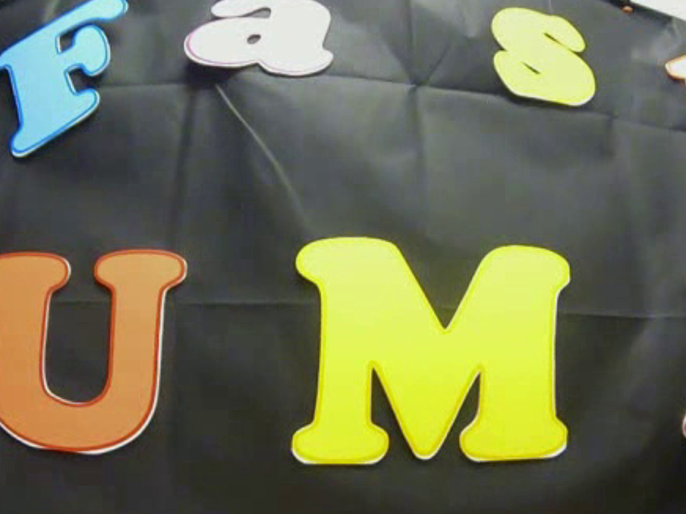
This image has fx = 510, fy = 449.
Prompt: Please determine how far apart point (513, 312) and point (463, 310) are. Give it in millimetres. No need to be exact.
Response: 63

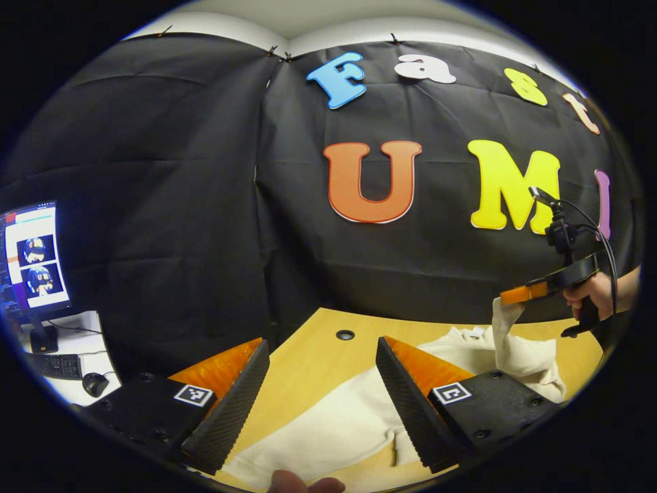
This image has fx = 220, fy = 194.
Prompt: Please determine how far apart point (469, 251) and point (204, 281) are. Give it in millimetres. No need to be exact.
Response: 826

